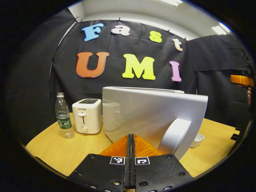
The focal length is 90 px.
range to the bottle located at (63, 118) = 9 in.
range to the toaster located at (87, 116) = 12 in.
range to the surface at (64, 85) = 24 in.
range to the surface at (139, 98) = 7 in.
